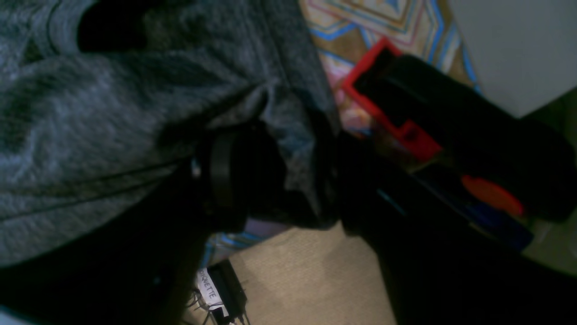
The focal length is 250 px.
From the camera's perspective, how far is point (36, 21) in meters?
0.090

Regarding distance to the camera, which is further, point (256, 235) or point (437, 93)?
point (256, 235)

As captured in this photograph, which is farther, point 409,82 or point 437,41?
point 437,41

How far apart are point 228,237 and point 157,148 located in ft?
0.161

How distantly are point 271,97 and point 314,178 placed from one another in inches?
1.39

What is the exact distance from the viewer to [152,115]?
0.090m

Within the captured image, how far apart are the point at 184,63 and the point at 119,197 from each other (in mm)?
61

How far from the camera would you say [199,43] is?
9.6 cm

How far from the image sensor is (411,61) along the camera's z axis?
91 mm

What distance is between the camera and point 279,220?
0.101 m

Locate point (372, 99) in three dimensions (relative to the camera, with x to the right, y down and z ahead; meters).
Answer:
(0.036, -0.028, 0.107)

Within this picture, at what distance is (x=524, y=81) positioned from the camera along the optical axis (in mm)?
114

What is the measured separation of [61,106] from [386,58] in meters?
0.130

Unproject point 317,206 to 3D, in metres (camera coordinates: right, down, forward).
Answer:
(0.011, 0.017, 0.094)

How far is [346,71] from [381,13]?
0.095ft

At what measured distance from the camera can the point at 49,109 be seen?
9.3 centimetres

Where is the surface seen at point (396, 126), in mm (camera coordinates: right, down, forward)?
(49, -16, 112)

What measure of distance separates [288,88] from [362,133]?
43 mm

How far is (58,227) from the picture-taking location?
0.333ft

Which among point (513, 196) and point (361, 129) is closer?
point (513, 196)

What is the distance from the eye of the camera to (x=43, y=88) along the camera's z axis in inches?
3.58
